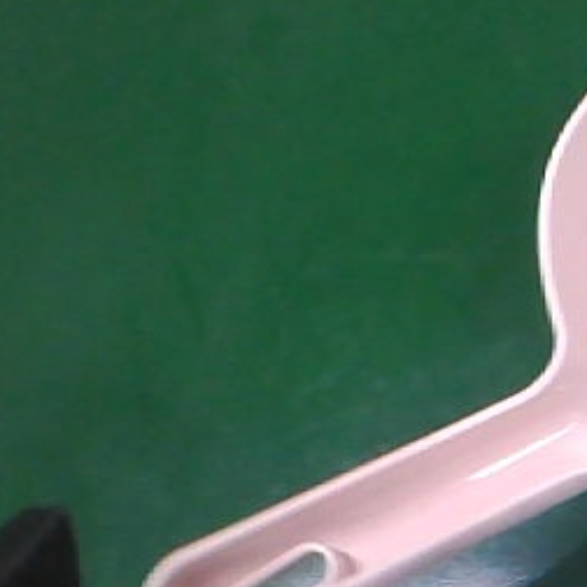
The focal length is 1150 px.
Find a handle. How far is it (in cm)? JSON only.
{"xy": [460, 485], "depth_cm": 29.3}
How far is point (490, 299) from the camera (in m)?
0.392
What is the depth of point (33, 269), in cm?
47.3
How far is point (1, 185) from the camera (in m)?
0.500
